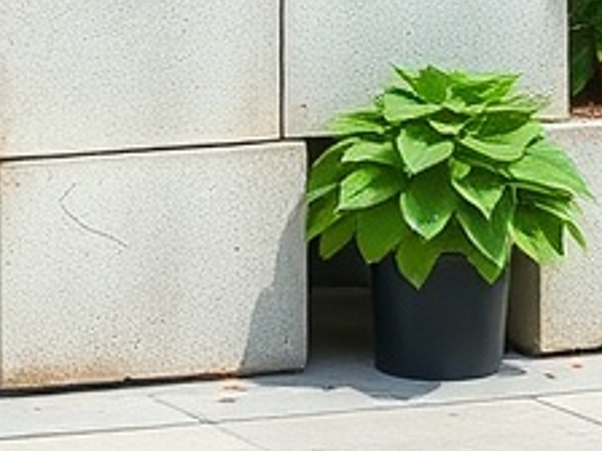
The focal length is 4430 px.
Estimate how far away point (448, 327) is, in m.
8.555
